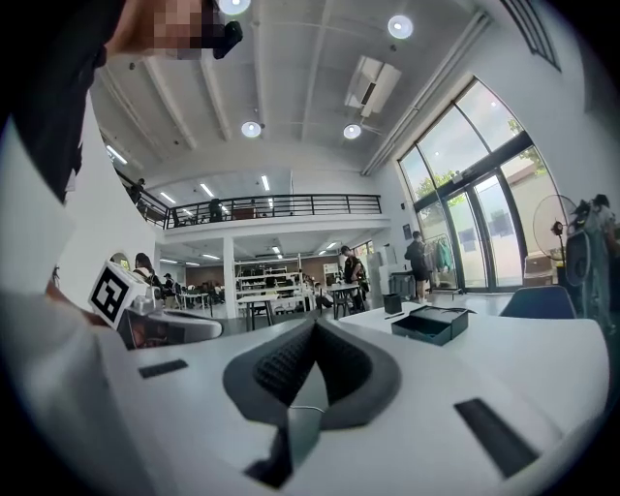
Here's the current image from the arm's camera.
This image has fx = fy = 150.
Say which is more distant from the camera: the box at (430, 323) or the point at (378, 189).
The point at (378, 189)
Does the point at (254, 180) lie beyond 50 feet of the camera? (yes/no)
No
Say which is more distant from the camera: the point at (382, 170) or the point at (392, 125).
The point at (382, 170)
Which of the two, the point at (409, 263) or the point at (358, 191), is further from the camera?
The point at (358, 191)
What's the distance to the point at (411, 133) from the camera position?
10.7 feet
